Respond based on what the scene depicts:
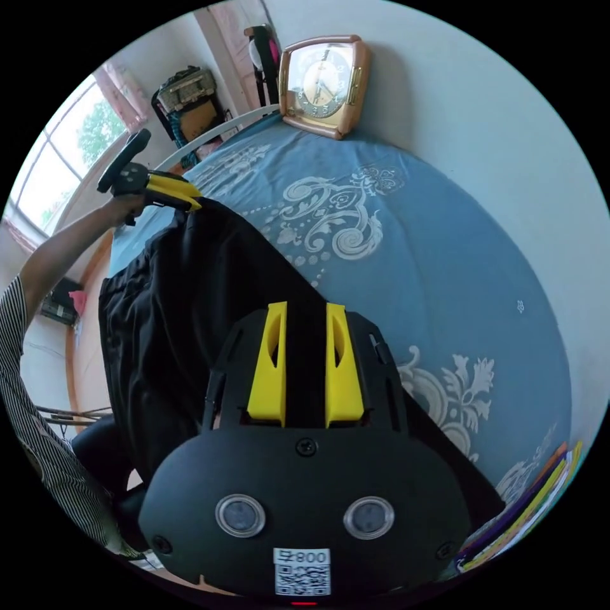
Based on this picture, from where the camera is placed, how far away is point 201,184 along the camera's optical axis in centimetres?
39.9

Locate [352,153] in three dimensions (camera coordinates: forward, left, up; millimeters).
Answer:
(329, -110, 386)

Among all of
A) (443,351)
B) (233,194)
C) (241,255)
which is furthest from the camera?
(233,194)

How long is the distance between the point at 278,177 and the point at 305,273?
269mm

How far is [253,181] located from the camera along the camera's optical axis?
35.0 cm

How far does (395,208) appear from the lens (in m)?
0.263

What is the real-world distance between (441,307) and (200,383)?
14.33 inches

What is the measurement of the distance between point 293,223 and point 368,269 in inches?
5.97

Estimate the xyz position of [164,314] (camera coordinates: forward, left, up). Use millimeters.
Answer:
(237, 233, -6)

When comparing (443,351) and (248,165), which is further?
(248,165)

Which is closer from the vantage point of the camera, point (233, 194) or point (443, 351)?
point (443, 351)

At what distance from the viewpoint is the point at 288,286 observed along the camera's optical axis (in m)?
0.247

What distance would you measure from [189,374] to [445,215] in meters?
0.516

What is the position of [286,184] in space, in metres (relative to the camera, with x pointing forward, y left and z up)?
(0.325, 0.044, 0.269)

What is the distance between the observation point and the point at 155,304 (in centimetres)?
24.5

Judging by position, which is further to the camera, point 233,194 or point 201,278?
point 233,194

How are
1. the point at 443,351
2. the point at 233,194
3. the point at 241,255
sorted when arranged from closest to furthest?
1. the point at 443,351
2. the point at 241,255
3. the point at 233,194

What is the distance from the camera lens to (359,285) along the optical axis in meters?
0.237

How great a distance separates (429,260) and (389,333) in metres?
0.132

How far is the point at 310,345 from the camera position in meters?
0.223

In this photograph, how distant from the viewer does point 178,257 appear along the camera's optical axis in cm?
27.8

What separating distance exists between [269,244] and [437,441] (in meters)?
0.375

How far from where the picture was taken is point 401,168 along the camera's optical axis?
29.2 centimetres
